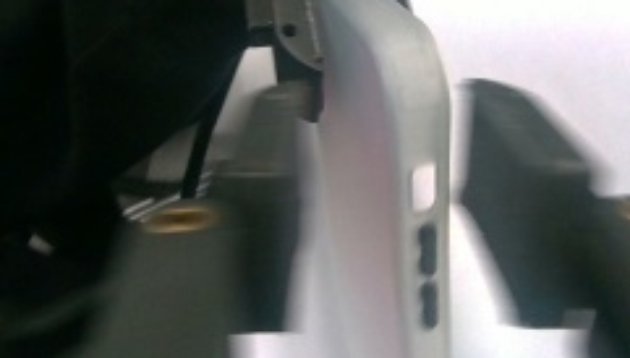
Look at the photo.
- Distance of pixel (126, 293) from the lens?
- about 2.5 in
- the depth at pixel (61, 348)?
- about 2.6 in
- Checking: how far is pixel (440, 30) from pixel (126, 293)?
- about 13.4 in
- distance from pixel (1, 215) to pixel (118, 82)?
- about 4.8 in
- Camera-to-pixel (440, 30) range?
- about 14.5 in
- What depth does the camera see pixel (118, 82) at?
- about 11.3 in
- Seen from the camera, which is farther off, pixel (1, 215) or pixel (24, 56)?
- pixel (1, 215)
